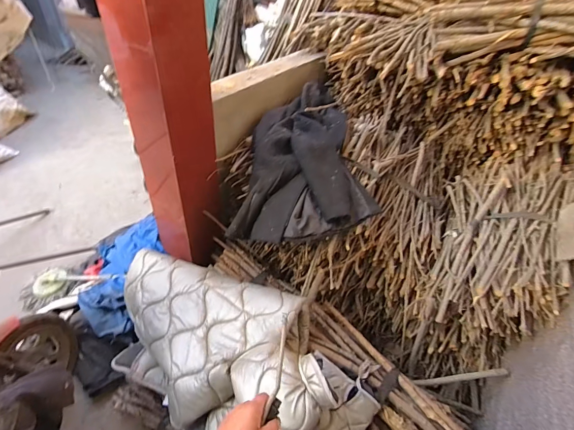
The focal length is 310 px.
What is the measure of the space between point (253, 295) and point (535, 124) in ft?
4.567

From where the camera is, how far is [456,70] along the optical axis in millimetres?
1387

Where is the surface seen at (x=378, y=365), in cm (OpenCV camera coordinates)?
(30.0, 49.3, 102.1)

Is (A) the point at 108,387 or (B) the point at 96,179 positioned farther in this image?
(B) the point at 96,179

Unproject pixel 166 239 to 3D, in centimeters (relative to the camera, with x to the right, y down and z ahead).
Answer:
(-55.1, 11.1, 143.0)

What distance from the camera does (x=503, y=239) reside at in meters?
1.096

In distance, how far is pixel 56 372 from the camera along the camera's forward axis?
819 millimetres

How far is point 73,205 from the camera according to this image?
2128 millimetres

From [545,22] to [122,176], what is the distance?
105.35 inches

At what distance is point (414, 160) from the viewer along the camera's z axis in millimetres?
1461

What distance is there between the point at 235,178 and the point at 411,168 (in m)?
0.816

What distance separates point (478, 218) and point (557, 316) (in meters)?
0.411

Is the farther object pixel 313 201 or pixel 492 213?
pixel 492 213

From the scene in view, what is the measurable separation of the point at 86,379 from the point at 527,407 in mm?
1529

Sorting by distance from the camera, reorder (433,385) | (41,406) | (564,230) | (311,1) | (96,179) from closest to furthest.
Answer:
(41,406)
(564,230)
(433,385)
(311,1)
(96,179)

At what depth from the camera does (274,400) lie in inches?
18.63

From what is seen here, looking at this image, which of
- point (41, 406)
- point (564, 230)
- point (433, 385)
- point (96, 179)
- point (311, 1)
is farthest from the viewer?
point (96, 179)

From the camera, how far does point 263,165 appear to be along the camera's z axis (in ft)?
3.789

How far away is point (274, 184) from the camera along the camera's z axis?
113.3 cm

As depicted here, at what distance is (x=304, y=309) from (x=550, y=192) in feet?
3.273

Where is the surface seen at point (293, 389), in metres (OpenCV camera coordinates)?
(0.016, 0.443, 0.791)

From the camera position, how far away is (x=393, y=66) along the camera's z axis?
1421 millimetres

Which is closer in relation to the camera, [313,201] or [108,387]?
[313,201]
